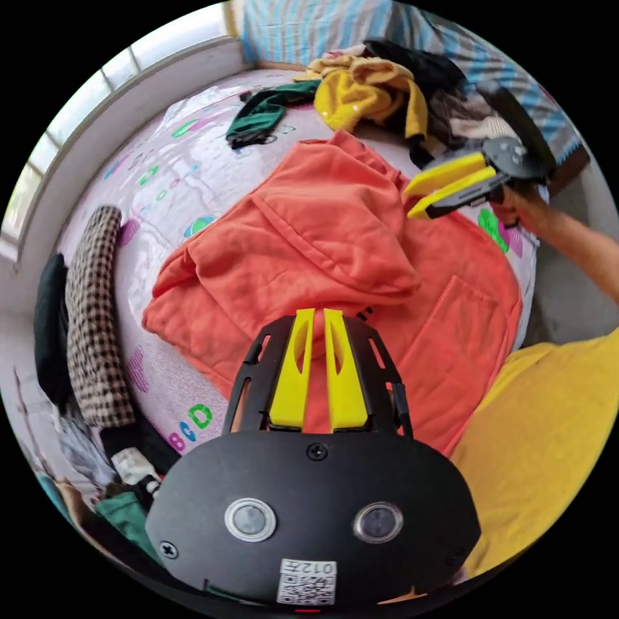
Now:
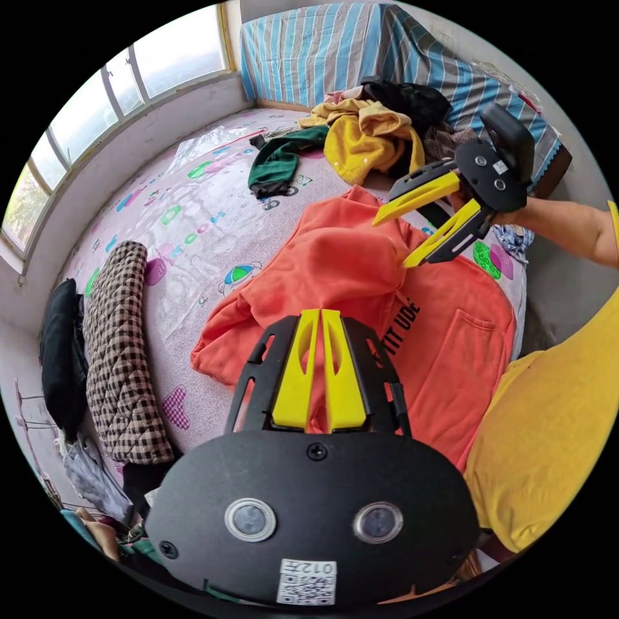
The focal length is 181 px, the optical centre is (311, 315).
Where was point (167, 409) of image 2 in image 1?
[131, 371]
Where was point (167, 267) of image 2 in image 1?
[137, 227]
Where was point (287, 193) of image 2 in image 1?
[265, 141]
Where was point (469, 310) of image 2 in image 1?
[469, 279]
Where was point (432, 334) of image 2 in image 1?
[418, 301]
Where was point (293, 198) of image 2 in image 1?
[270, 146]
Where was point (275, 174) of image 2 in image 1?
[256, 124]
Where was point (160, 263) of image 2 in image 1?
[132, 223]
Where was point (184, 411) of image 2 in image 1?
[143, 373]
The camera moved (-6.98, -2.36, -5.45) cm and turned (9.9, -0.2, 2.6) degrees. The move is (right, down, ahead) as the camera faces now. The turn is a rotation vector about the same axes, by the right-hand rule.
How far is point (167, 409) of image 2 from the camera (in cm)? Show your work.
Match in image 1: (131, 371)
Lens distortion: too large to triangulate
Estimated depth: about 29.0 cm
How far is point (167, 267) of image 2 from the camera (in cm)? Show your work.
Match in image 1: (137, 227)
Lens distortion: too large to triangulate
Estimated depth: about 40.0 cm
